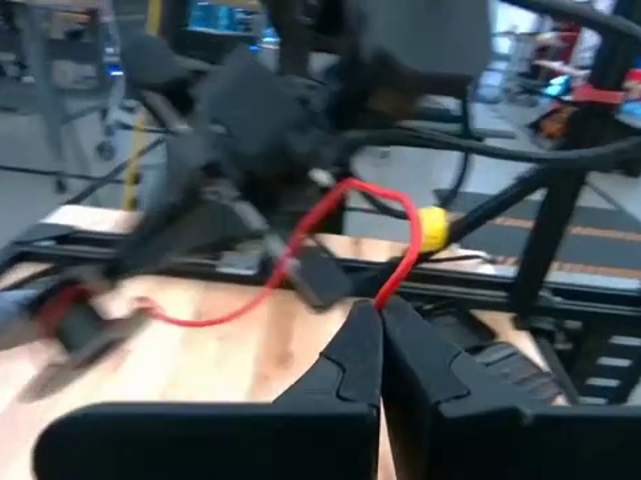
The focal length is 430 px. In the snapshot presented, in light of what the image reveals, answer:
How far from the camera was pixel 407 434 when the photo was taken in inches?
2.93

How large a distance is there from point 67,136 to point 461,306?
2828 millimetres

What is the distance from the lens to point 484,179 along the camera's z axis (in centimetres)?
344.9

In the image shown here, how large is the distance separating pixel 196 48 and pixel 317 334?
64.3cm

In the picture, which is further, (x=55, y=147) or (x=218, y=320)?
(x=55, y=147)

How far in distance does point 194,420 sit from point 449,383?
0.041 meters

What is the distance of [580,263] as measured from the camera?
2275 mm

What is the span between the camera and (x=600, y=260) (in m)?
2.326

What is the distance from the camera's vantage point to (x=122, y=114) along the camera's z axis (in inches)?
96.25

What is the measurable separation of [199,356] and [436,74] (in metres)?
0.425

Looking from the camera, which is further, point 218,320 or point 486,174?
point 486,174

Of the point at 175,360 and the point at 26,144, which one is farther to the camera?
the point at 26,144

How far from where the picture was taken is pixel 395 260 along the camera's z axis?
0.616 meters

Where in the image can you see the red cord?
[390, 286]

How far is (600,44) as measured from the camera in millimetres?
466

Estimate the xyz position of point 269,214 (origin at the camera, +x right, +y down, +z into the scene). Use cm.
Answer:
(-2.7, -1.4, 23.4)

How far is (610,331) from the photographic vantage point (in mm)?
625

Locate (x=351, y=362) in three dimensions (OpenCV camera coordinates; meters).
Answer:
(0.005, 0.020, 0.070)
